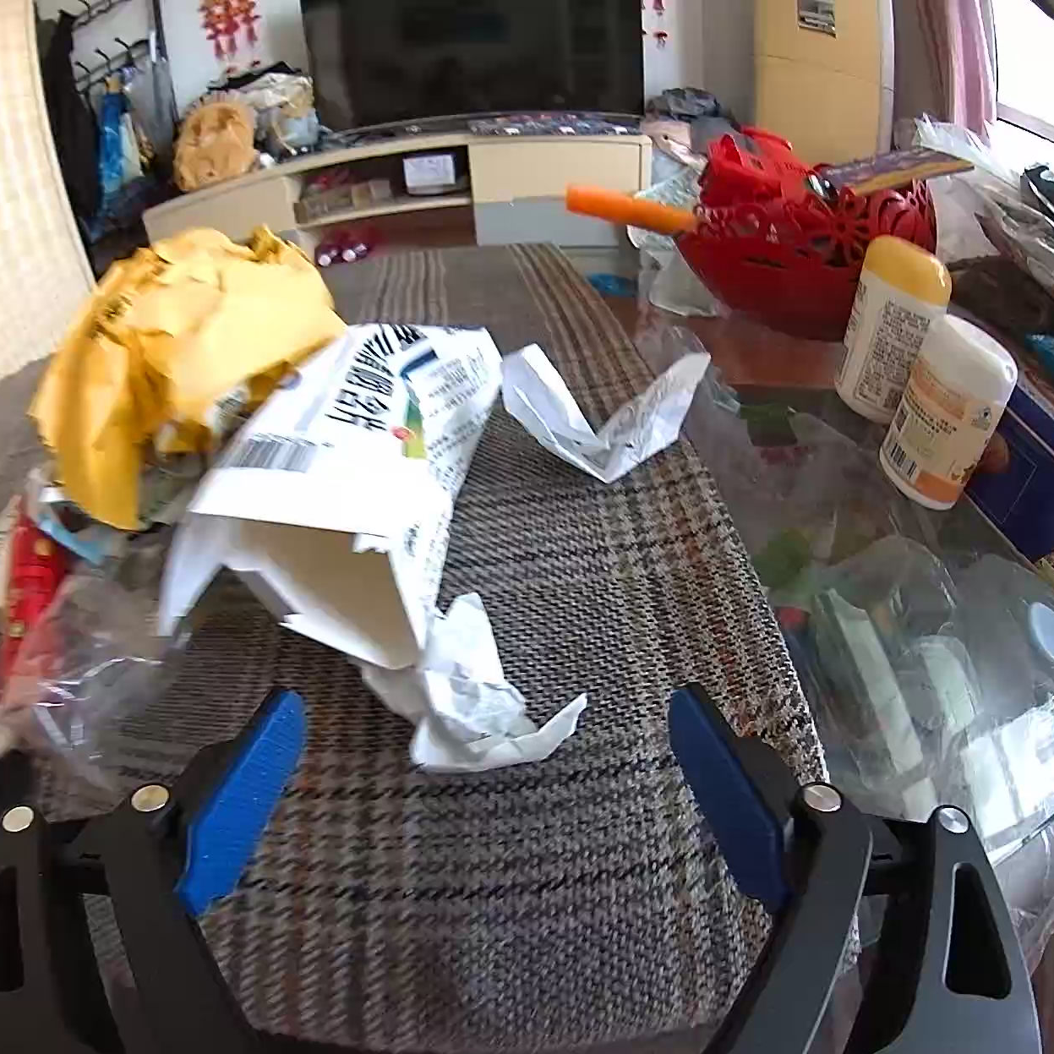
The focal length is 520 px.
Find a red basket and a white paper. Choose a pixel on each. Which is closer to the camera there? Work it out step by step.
Red basket: at (786, 261), depth ≈ 22.7 cm
White paper: at (457, 696), depth ≈ 12.2 cm
Compare the depths: 12.2 < 22.7
Answer: white paper
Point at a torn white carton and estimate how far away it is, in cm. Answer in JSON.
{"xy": [340, 574], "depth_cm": 11.2}
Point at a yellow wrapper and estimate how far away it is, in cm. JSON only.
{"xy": [189, 318], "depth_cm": 12.4}
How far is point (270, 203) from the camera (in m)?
1.133
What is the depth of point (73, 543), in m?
0.135
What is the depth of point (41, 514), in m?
0.131
